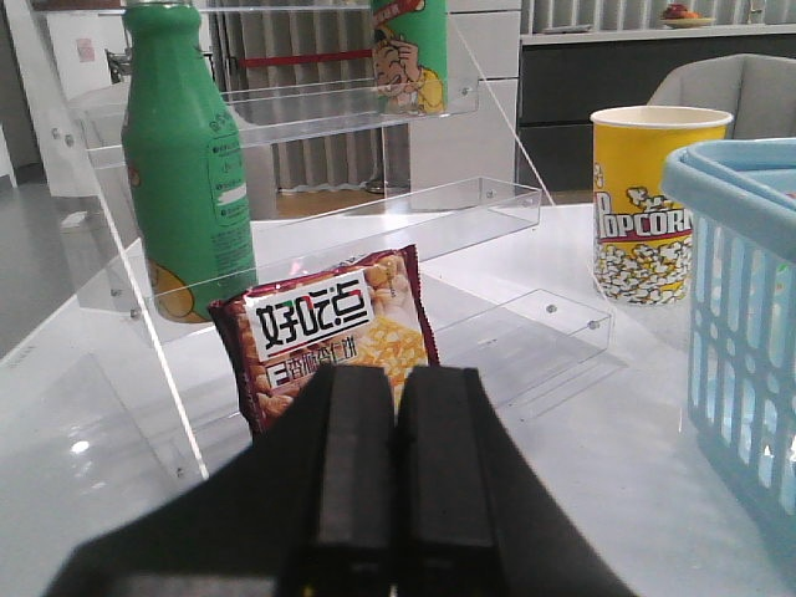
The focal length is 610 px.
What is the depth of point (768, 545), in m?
0.322
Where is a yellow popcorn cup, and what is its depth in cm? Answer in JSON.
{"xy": [647, 200], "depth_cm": 54.7}
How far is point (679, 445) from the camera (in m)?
0.401
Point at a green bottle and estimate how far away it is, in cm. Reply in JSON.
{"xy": [187, 174], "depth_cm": 34.2}
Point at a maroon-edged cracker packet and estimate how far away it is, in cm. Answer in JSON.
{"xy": [336, 335], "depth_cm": 36.8}
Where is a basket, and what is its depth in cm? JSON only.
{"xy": [741, 286], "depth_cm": 31.7}
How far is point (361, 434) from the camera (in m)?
0.093
